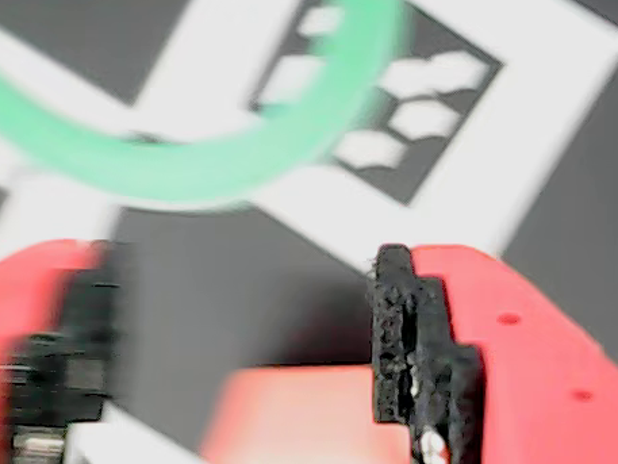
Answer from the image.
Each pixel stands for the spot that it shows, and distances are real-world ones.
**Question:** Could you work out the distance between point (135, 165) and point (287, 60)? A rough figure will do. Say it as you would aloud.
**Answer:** Five centimetres

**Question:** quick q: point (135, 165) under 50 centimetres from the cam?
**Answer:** Yes

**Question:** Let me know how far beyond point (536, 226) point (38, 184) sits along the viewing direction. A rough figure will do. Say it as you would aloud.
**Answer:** Three centimetres

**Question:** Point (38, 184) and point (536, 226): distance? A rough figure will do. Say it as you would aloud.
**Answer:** Thirteen centimetres

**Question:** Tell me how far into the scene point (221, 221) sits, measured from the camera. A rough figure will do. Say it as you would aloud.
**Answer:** Twenty-two centimetres

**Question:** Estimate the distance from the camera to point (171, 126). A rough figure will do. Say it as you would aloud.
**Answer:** Twenty-two centimetres

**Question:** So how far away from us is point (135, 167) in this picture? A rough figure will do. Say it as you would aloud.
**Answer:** Twenty-three centimetres

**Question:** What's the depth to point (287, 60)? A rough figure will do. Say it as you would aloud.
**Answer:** Twenty-one centimetres

